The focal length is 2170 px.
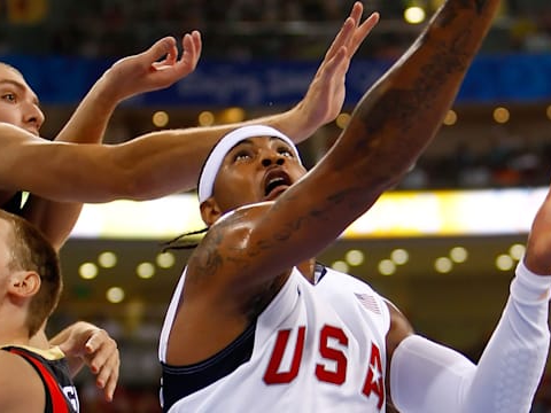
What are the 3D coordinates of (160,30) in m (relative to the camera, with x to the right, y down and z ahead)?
(-2.42, -3.70, 45.57)

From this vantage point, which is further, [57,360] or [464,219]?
[464,219]

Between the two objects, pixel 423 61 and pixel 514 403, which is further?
pixel 514 403

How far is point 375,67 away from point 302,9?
4.36 meters

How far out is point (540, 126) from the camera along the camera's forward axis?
5395cm

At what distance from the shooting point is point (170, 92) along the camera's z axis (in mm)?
45223

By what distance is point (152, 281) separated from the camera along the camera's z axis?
53.7 metres

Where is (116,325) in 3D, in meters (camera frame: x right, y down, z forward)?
(-3.08, 2.30, 42.10)

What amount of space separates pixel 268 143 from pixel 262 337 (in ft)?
4.19

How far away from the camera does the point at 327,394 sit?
5.90 metres

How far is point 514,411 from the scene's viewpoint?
20.1 ft

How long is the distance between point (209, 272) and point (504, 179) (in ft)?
127

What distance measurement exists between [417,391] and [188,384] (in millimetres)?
1150

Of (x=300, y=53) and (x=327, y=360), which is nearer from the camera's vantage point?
(x=327, y=360)

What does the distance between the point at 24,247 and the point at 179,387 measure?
1.14m

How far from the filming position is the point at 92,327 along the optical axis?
8.39m

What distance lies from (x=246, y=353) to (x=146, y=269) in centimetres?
4393

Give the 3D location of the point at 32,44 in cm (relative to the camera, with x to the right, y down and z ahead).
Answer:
(-510, -341, 4564)

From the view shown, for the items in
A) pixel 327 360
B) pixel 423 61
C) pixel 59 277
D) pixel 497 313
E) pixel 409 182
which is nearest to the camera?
pixel 423 61

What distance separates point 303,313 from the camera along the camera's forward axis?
20.1ft

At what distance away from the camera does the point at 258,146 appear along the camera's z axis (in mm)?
7043

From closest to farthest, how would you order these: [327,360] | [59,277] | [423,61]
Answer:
[423,61], [327,360], [59,277]

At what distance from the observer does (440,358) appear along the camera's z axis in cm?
673
